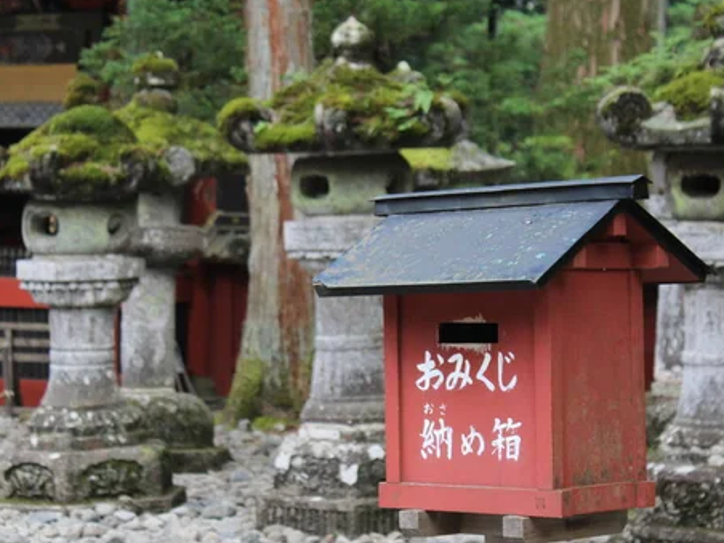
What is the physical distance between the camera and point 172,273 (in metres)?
12.3

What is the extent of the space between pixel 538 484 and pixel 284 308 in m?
9.03

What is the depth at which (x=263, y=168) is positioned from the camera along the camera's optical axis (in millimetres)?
14381

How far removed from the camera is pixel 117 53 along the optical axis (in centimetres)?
1577

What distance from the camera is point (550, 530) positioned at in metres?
5.44

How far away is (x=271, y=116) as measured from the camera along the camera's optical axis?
33.3 ft

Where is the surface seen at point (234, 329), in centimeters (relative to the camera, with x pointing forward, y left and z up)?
(1647, 118, -54)

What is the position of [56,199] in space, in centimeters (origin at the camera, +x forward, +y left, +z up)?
(1063, 183, 43)

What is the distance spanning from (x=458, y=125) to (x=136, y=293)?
3244mm

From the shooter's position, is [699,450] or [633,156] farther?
[633,156]

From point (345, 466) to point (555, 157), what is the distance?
422cm

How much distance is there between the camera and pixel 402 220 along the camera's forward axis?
588cm

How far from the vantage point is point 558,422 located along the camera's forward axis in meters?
5.41

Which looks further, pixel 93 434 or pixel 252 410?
pixel 252 410

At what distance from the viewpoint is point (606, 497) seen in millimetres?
5572

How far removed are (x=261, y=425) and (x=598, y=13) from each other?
425 cm

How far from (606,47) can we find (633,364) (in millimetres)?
8551

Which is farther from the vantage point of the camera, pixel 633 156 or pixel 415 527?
pixel 633 156

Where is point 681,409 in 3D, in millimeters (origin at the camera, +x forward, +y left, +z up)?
(8881, -1605, -692)

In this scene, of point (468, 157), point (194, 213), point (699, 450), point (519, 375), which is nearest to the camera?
point (519, 375)

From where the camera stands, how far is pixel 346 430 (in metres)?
9.75

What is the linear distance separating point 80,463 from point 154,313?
86.1 inches

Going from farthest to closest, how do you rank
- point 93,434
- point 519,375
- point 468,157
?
1. point 468,157
2. point 93,434
3. point 519,375
